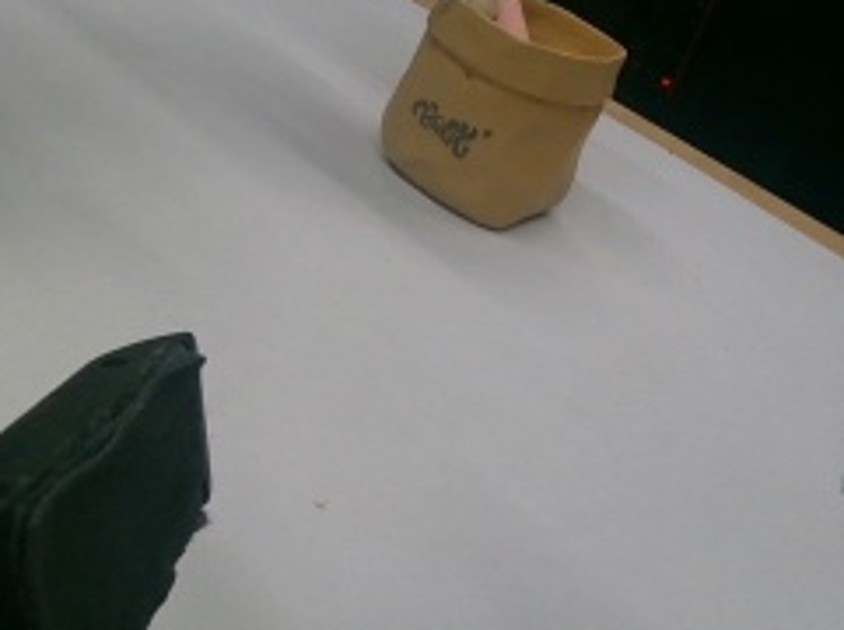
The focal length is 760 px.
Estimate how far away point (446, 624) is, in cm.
16.5
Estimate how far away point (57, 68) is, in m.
0.311
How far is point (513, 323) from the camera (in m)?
0.266
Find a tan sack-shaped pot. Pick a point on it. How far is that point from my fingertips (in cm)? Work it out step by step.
Where the fingertips would meet: at (524, 362), depth ~ 11.2 cm
Tan sack-shaped pot: at (499, 99), depth ~ 28.4 cm
Forward = object depth - fingertip depth = 28.4 - 11.2 = 17.2 cm
Right of the fingertips ~ 0.4 cm
Down from the fingertips ~ -8.8 cm
Distance = sqrt(forward**2 + right**2 + down**2) = sqrt(17.2**2 + 0.4**2 + (-8.8)**2) = 19.3 cm
